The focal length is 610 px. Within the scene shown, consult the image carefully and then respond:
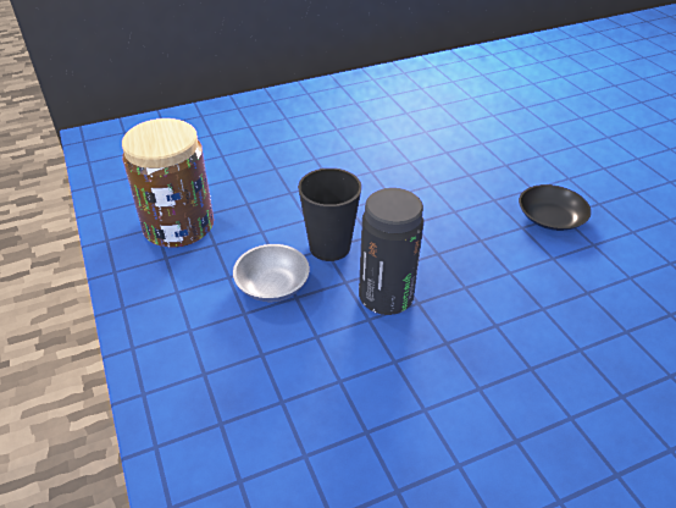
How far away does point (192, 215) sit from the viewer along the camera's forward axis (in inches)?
27.91

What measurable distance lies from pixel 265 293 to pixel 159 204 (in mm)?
156

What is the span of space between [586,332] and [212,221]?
44.4 cm

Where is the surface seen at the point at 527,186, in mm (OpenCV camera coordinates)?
(254, -91, 830)

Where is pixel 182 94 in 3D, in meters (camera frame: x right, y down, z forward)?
(-0.266, -0.272, 1.038)

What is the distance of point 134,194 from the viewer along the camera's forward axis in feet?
2.267

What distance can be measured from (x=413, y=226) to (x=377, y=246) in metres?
0.039

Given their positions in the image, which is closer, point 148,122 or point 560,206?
point 148,122

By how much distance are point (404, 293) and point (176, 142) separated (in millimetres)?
296

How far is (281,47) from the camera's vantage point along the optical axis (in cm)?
105.7

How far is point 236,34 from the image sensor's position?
1009mm

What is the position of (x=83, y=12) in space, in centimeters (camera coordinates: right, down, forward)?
(-37.5, -35.5, 89.2)

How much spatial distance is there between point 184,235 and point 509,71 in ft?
2.166

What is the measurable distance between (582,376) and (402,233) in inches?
8.93

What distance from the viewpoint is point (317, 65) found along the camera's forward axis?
3.640 ft

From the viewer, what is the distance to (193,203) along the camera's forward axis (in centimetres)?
70.0

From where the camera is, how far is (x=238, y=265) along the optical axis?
0.681 m

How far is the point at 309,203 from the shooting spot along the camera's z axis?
65.8 centimetres

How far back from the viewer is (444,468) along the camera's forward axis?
53.6 cm
